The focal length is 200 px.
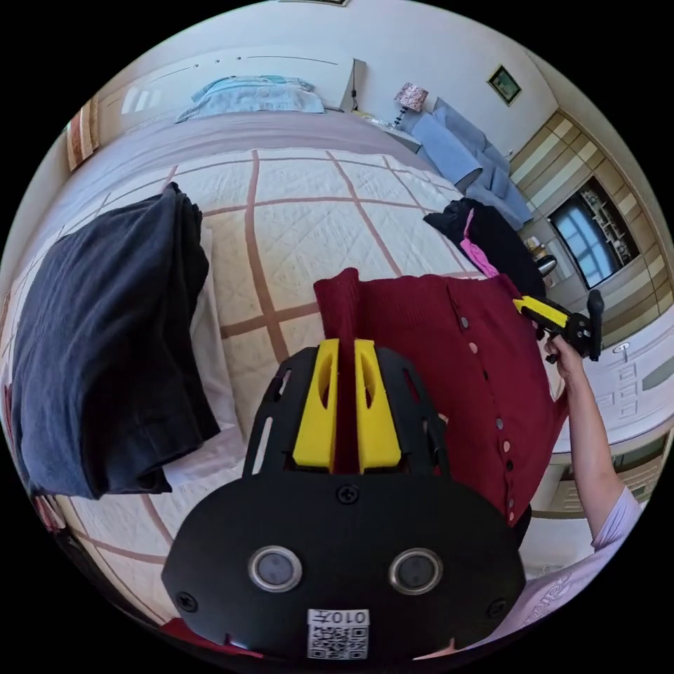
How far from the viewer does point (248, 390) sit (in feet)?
0.487

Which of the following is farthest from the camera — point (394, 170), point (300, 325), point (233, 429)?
point (394, 170)

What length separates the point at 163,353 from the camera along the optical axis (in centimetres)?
6.0

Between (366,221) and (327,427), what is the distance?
0.298 metres

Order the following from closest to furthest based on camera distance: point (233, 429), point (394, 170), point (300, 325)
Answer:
point (233, 429) → point (300, 325) → point (394, 170)

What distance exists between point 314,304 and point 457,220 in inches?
14.90

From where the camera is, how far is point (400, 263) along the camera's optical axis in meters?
0.254

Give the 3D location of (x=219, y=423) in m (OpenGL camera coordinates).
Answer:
(-0.079, -0.052, -0.110)

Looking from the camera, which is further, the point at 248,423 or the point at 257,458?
the point at 248,423

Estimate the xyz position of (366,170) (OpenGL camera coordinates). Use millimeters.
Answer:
(65, 403, -350)

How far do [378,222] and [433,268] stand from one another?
0.113 metres

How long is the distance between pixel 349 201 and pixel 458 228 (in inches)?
9.12

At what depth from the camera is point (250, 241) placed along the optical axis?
196mm

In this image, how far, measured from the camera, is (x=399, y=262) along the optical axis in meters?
0.255

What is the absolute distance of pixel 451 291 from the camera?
0.257 metres

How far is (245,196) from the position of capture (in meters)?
0.221

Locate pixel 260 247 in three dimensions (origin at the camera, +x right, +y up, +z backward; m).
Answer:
(-0.089, 0.109, -0.197)

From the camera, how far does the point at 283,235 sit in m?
0.212

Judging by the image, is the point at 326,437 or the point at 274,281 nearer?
the point at 326,437

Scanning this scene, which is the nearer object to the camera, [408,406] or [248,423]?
[408,406]

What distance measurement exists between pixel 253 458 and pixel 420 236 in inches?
14.74

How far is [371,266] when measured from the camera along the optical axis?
0.769ft

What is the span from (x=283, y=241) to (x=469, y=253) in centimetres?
34.6
